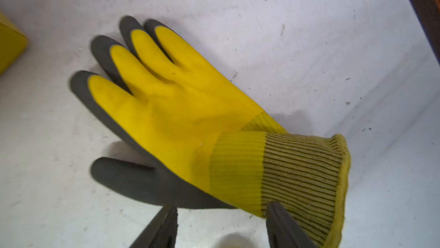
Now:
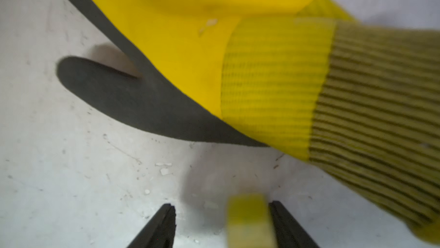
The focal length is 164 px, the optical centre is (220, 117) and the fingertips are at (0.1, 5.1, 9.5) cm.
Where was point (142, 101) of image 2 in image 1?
[156, 186]
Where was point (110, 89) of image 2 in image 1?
[132, 180]
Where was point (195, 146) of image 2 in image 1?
[193, 210]
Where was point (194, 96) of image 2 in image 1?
[193, 183]
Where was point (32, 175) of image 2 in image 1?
out of view
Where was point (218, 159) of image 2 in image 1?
[210, 219]
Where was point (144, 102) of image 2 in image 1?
[158, 187]
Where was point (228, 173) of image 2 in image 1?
[219, 227]
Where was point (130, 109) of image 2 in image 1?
[147, 193]
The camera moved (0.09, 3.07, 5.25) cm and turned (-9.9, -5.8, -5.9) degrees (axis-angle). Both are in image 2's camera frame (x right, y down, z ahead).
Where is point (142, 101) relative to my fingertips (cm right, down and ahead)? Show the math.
Same point in image 1: (156, 186)
Lens distortion: small, but non-square pixels can throw off triangulation
Estimated depth ≈ 8.7 cm
Right of the camera = (x − centre x) × depth / focal length = (142 − 220) × 8.7 / 164 = -4.1 cm
Down from the camera = (y − centre y) × depth / focal length = (101 − 117) × 8.7 / 164 = -0.8 cm
From the fingertips = (right, down, depth) − fingertips = (-4.1, -0.8, 8.7) − (0.1, 5.1, 9.5) = (-4.2, -5.9, -0.8) cm
If I closed now, would that point be between the fingertips? no
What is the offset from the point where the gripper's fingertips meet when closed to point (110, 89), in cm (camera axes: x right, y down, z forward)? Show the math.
Same point in image 1: (132, 180)
Lens distortion: small, but non-square pixels can throw off triangulation
Estimated depth ≈ 8.9 cm
Right of the camera = (x − centre x) × depth / focal length = (110 − 220) × 8.9 / 164 = -6.0 cm
Down from the camera = (y − centre y) × depth / focal length = (89 − 117) × 8.9 / 164 = -1.5 cm
From the fingertips = (right, down, depth) − fingertips = (-6.0, -1.5, 8.9) − (0.1, 5.1, 9.5) = (-6.1, -6.6, -0.6) cm
If I closed now, would that point be between the fingertips? no
